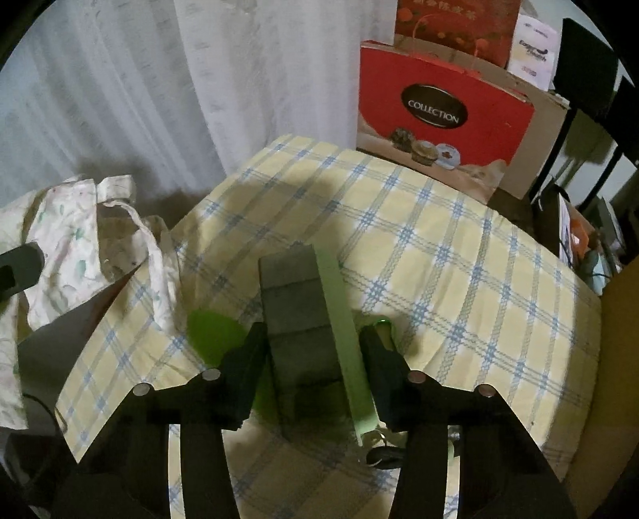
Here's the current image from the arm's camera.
Question: Report the point-to-point distance between the checked cloth @ (439, 260) and the point at (489, 165). (Unit: centimeters) Roughly is fine. Leave out the unit.
Answer: 34

Question: Estimate how far from the lens the point at (231, 162) is. (Unit: centimeters) Roughly is fine. Leave out the unit.
Answer: 22

Question: For the log: distance between the point at (314, 380) and the point at (231, 162)? (Unit: centimeters) Roughly is fine. Leave out the unit.
Answer: 22

Question: i need the depth for the point at (183, 233)
(Unit: centimeters) Roughly is fine. Leave out the unit.
Answer: 18

Question: Which one is more distant from the lens: the checked cloth @ (439, 260) or the point at (489, 165)?
Answer: point at (489, 165)

Question: In three-dimensional space, how far apart are the point at (184, 361) and the point at (376, 217)? (Unit: centimeters) Roughly is fine. Leave out the unit.
Answer: 16

Question: Estimate the distance between the camera and the point at (314, 380). (Unit: centimeters) Roughly is fine. Leave out the unit.
Answer: 9

Question: How far from the camera would you say the point at (184, 361) is? (Unit: centimeters) Roughly is fine. Leave out the unit.
Answer: 13

